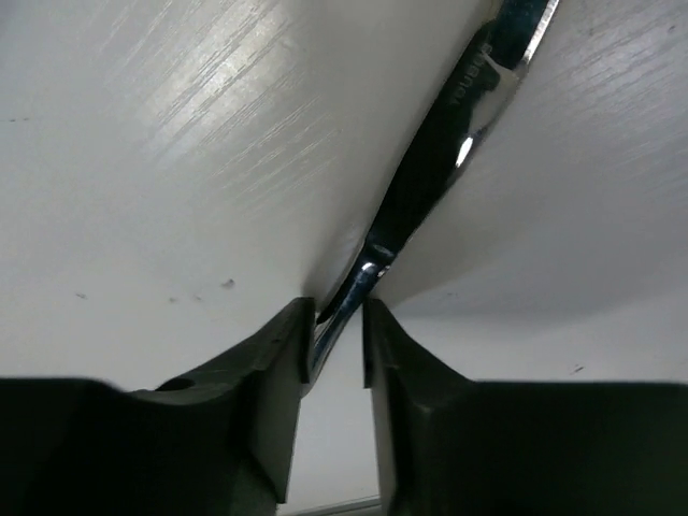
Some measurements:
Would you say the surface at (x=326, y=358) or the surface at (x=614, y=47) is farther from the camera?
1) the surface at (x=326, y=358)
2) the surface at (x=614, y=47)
1
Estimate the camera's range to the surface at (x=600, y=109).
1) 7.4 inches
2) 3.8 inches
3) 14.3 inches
2
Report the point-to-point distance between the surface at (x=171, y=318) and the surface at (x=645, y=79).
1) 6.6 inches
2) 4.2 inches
1
